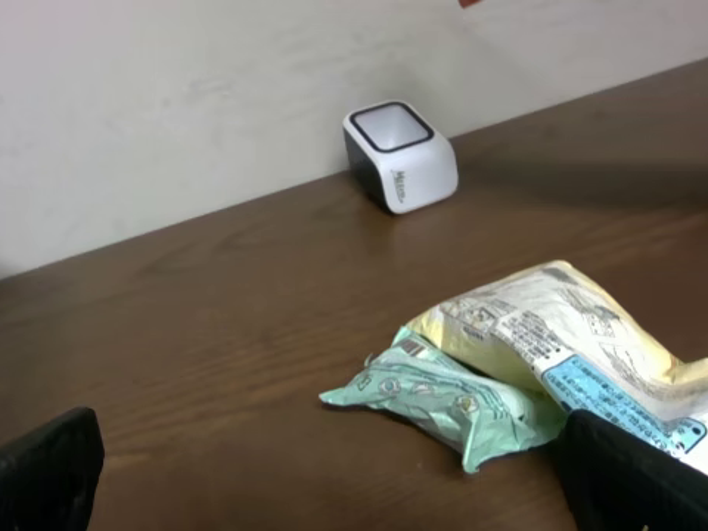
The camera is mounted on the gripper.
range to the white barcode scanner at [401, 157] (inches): 18.8
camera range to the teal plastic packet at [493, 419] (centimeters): 24.2
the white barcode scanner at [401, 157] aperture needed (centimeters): 10.7
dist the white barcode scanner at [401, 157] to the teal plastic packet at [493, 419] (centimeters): 30.1
